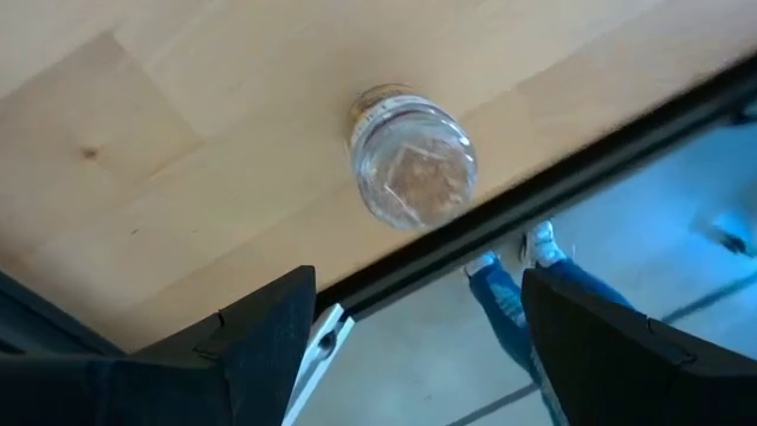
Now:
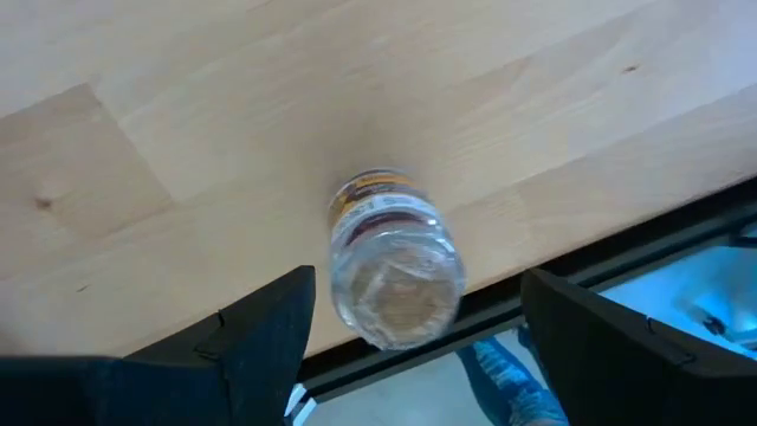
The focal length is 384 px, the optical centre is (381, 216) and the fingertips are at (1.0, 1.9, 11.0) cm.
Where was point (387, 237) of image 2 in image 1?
[402, 128]
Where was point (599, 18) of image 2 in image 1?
out of view
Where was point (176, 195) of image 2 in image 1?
[202, 131]
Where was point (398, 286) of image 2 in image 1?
[417, 170]
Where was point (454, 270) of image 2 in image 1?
[467, 154]
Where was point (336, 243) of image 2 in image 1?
[356, 146]
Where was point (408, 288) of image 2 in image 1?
[427, 170]
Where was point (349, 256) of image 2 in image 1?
[369, 153]
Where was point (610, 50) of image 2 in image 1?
out of view
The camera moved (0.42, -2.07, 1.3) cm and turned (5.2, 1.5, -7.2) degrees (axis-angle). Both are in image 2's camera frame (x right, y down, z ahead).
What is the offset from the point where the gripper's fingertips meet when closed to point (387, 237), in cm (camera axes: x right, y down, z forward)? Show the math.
Match in image 1: (402, 128)
Lens distortion: small
Without the rotation = (402, 128) rotated by (-5.2, -1.5, 7.2) degrees = (400, 167)
Disparity in y = 167 - 237 = -70 px
Pixels from centre = 167 - 216 = -49 px
Depth = (focal length * move down - pixels from centre * move ahead) / disparity = (384 * (-2.07) - (-49) * 1.3) / (-70) = (-794.88 - (-63.7)) / (-70) = -731.18 / (-70) = 10.4 cm
Right of the camera = (x - centre x) * depth / focal length = (387 - 381) * 10.4 / 384 = 0.2 cm
Down from the camera = (y - centre y) * depth / focal length = (237 - 216) * 10.4 / 384 = 0.6 cm
From the fingertips = (right, down, depth) - fingertips = (0.2, 0.6, 10.4) - (1.0, 1.9, 11.0) = (-0.8, -1.3, -0.6) cm
Would closing now pinch that exact spot? maybe
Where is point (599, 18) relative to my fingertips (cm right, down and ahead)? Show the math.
Match in image 1: out of view, so can't triangulate
Depth by eye ~ 13.4 cm
Right of the camera = (x - centre x) * depth / focal length = (599 - 381) * 13.4 / 384 = 7.6 cm
Down from the camera = (y - centre y) * depth / focal length = (18 - 216) * 13.4 / 384 = -6.9 cm
From the fingertips = (right, down, depth) - fingertips = (7.6, -6.9, 13.4) - (1.0, 1.9, 11.0) = (6.6, -8.8, 2.4) cm
Would closing now pinch that exact spot? no
